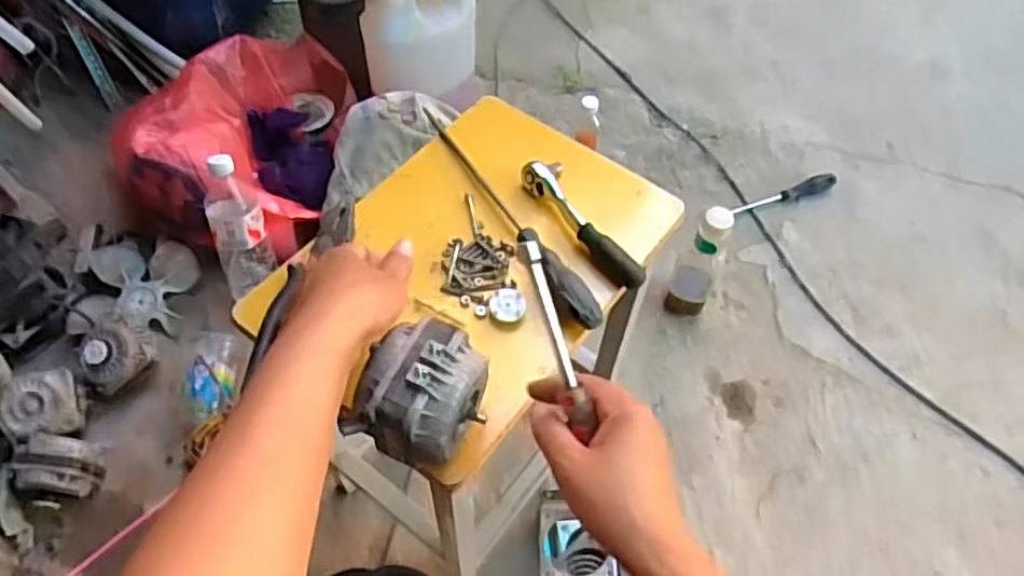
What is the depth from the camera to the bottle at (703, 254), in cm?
100.9
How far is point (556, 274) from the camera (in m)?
0.602
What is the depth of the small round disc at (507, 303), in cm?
56.3
